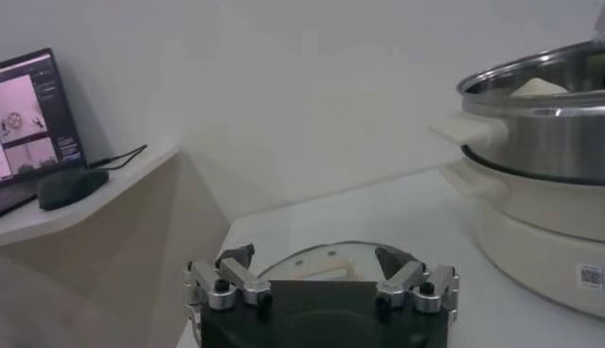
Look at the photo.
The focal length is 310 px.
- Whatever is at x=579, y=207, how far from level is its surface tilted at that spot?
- 83°.
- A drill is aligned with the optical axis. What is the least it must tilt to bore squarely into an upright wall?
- 20°.
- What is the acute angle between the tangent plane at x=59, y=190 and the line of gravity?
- 54°.
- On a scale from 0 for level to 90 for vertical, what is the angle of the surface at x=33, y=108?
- 77°.
